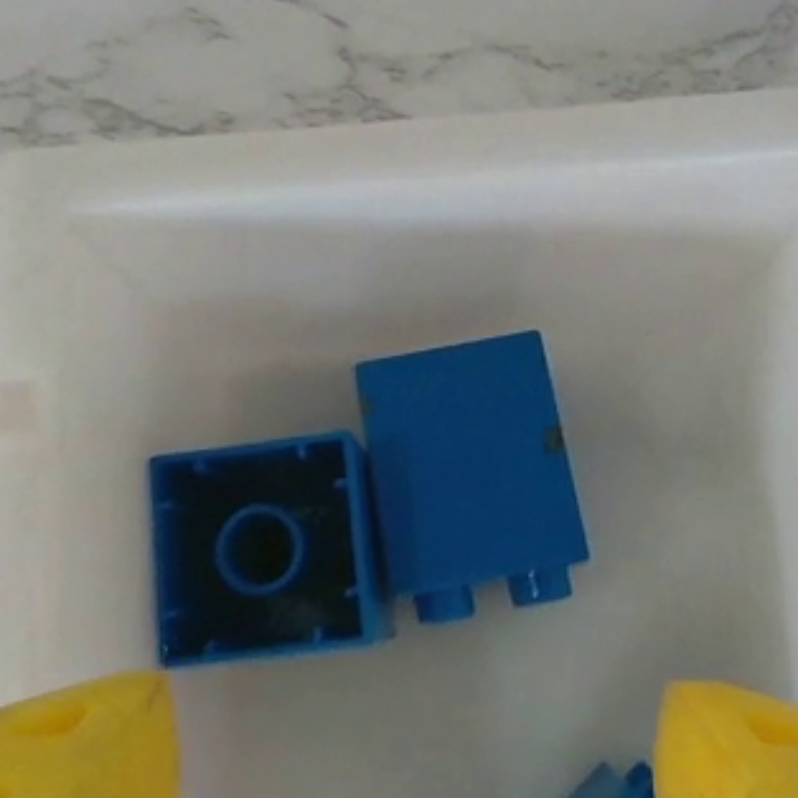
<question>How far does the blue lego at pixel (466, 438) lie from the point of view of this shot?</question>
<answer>The blue lego at pixel (466, 438) sits 6.3 in from the camera.</answer>
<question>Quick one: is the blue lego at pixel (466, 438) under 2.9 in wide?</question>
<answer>Yes.</answer>
